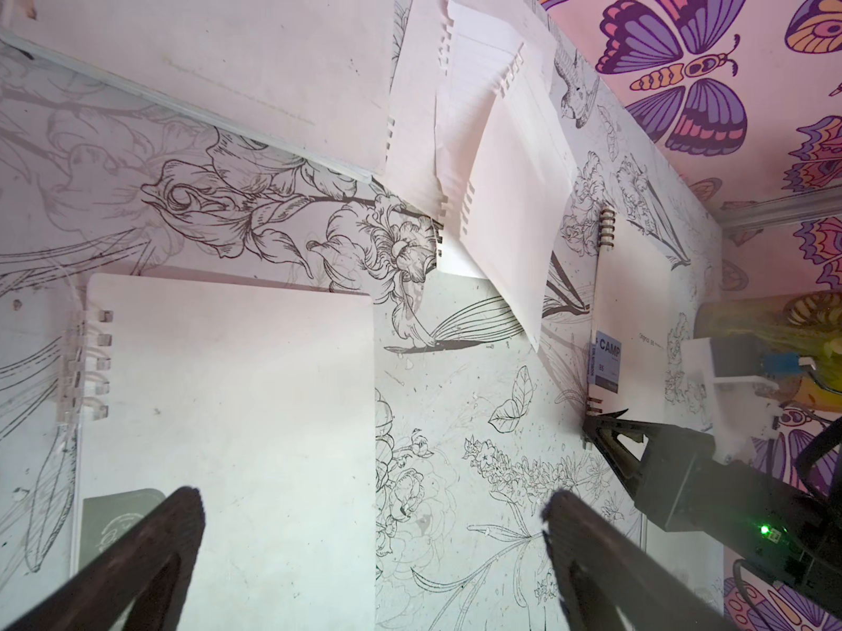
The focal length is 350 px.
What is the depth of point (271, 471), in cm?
19.0
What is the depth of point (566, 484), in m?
0.343
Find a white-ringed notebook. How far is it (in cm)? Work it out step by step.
Pixel: (227, 416)
Endpoints: (79, 451), (374, 453)
Size in the image = sqrt((374 - 79)^2 + (453 - 451)^2) = 295 px
Actual size: about 14.7 cm
Depth = focal length * actual size / size in the image = 350 * 14.7 / 295 = 17.4 cm
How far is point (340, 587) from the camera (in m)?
0.207
